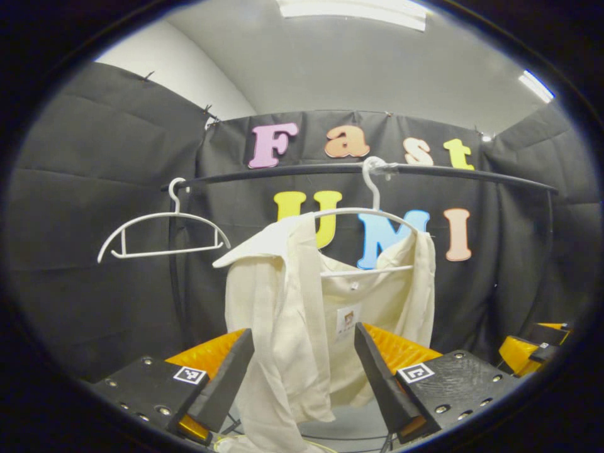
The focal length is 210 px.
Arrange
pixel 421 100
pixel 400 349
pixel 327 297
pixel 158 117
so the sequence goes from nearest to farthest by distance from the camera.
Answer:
pixel 400 349 < pixel 327 297 < pixel 158 117 < pixel 421 100

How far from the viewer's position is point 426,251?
0.296 meters

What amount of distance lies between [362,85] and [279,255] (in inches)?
99.51

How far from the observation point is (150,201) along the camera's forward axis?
76.6 centimetres

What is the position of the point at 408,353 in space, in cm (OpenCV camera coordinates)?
(6.3, 8.5, 8.3)

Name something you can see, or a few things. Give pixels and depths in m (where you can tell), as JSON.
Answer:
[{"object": "cream button-up shirt", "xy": [302, 327], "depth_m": 0.207}, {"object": "bare hanger", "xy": [160, 223]}, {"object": "black clothes rail", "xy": [289, 170], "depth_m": 0.353}]

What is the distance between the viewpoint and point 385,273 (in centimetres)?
35.1

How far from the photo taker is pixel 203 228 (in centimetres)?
96.4

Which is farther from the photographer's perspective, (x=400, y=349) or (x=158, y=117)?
(x=158, y=117)

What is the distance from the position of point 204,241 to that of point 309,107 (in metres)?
2.433

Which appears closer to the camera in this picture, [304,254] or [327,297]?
[304,254]

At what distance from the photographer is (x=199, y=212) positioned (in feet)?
3.207

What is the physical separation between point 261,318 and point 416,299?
0.271 metres

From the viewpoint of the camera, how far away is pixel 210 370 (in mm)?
72

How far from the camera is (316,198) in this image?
3.031 ft

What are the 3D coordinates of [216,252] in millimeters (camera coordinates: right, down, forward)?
(-426, 147, 933)

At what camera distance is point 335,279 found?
0.309m

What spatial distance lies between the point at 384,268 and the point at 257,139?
1.030 metres
